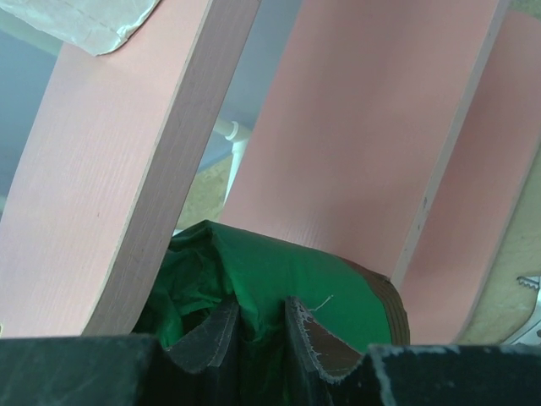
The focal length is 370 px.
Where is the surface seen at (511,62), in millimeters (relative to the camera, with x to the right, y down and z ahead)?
(241, -140, 363)

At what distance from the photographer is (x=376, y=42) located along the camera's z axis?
10.66 inches

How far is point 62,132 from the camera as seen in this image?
17.7cm

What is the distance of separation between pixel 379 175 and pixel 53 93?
206 millimetres

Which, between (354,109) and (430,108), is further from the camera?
(354,109)

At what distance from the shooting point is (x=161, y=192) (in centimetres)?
10.7

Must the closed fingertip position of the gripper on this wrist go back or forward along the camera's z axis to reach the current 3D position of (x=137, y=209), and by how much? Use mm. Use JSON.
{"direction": "back", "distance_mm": 42}

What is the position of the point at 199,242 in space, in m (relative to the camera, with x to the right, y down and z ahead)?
(-0.030, 0.017, 0.155)

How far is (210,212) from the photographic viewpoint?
68.9 cm

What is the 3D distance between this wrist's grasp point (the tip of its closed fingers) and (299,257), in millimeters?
29

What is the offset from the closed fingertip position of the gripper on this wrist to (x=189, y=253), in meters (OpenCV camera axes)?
(-0.032, -0.017, 0.008)

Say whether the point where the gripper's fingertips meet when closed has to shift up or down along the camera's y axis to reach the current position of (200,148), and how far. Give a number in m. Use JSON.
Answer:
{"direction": "up", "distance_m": 0.054}

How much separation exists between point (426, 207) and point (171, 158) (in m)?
0.171

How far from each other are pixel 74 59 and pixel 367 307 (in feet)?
0.654

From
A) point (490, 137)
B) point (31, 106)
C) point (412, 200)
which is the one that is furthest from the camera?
point (31, 106)

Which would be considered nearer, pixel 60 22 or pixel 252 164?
pixel 60 22

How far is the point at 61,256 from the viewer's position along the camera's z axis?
0.437 ft

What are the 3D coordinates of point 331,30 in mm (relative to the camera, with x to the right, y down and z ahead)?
(51, -143, 306)

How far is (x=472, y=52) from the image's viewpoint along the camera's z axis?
0.722ft

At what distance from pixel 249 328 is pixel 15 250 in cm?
13.6

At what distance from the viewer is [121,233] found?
103 millimetres

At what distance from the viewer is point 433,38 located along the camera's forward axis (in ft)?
0.785

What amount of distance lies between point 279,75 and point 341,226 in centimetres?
16.5

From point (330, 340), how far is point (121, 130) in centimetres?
9.3

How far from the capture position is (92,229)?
4.66 inches

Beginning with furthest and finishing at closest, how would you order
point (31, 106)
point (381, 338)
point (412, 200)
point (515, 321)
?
point (31, 106), point (515, 321), point (412, 200), point (381, 338)

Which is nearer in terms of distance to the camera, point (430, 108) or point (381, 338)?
point (381, 338)
